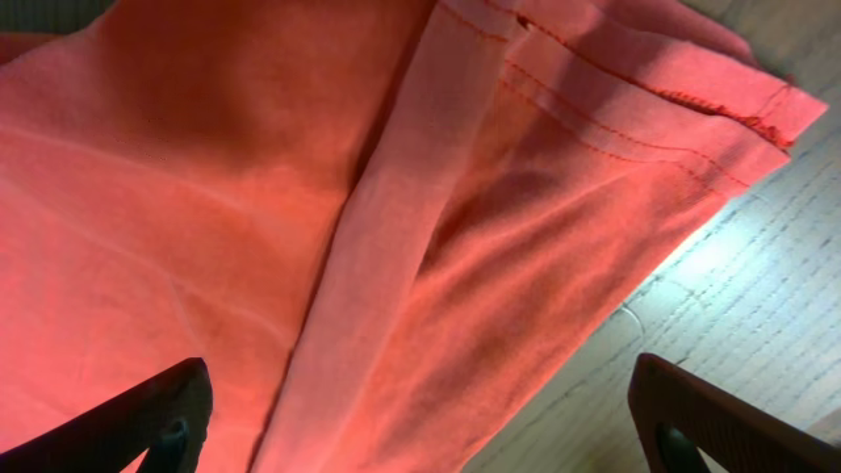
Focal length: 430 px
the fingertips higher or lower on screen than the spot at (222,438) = Higher.
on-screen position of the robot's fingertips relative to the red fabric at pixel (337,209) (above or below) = Below.
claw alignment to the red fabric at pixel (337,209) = Left 31 mm; up 12 mm.
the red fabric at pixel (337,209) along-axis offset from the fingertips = 81 mm.
